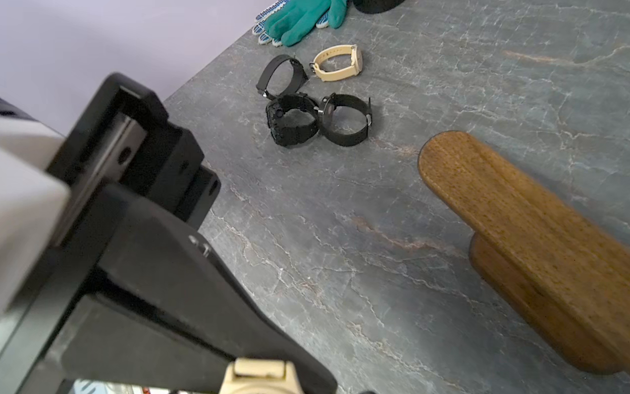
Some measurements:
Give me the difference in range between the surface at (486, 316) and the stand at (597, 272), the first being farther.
7.6 centimetres
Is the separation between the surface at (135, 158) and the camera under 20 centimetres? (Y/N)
Y
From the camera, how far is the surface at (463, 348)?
29.6 centimetres
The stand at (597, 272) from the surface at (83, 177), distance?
27.6 centimetres
